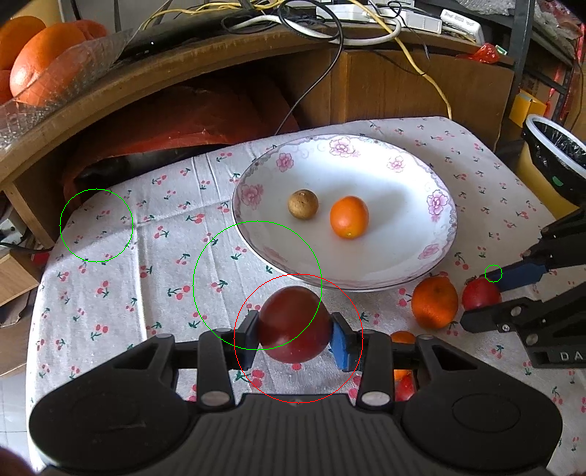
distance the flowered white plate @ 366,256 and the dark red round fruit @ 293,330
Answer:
9.9 centimetres
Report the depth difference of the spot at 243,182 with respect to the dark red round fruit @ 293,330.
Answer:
9.5 centimetres
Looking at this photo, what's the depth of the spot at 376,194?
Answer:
24.5 centimetres
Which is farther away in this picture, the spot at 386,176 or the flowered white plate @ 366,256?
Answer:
the spot at 386,176
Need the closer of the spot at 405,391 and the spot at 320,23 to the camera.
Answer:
the spot at 405,391
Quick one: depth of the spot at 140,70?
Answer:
16.5 centimetres
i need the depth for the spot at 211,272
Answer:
20.8 centimetres
